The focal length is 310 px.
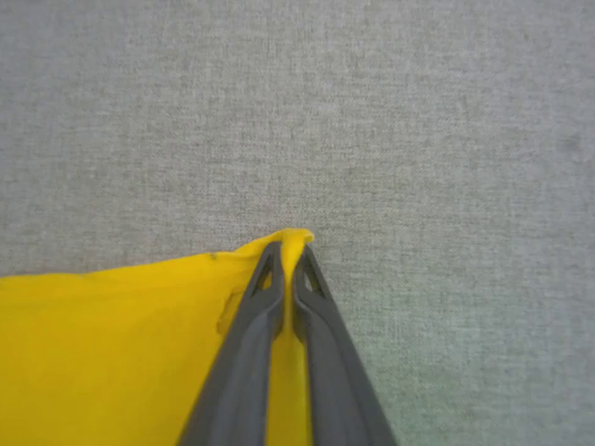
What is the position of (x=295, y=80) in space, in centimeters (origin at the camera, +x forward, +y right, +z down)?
(10.4, -0.1, -4.8)

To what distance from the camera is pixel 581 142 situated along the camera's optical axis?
0.111m

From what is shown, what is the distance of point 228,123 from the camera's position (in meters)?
0.101

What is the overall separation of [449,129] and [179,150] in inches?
3.54

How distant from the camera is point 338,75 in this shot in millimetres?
105

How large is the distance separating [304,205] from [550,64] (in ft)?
0.340

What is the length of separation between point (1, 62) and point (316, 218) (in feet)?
0.423

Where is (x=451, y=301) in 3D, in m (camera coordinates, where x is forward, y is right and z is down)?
(0.099, 0.048, 0.025)

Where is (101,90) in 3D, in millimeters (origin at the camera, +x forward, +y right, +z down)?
(101, -68, -46)

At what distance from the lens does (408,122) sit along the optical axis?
0.104 m

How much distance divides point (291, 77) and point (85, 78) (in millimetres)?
73

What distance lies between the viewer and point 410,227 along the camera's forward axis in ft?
0.327

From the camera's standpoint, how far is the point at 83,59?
10.3 centimetres

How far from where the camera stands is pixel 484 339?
99 millimetres

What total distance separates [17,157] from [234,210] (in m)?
0.078

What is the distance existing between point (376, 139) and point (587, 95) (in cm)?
8.2

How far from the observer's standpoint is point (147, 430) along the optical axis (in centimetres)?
9.3

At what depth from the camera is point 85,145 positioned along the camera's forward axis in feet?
0.320
